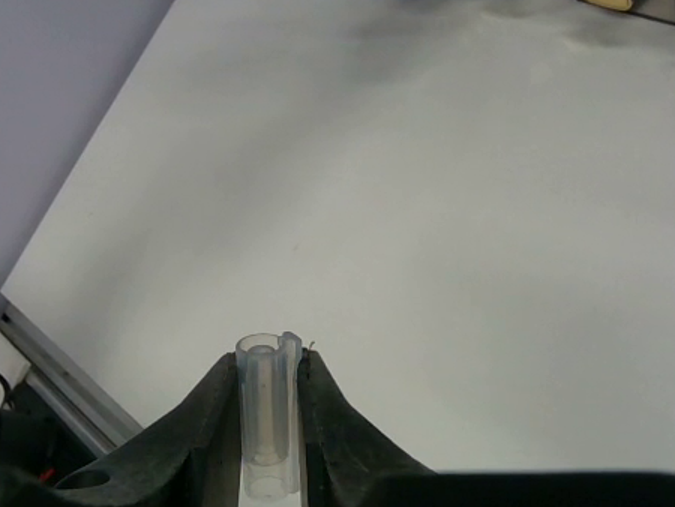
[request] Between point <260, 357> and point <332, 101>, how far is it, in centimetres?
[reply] 42.4 cm
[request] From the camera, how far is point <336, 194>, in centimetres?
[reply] 47.0 cm
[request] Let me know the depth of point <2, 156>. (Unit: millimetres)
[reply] 706 mm
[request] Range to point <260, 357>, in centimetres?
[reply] 12.9 cm
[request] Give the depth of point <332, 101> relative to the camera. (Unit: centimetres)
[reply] 52.4 cm
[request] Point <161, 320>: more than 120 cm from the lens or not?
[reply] no
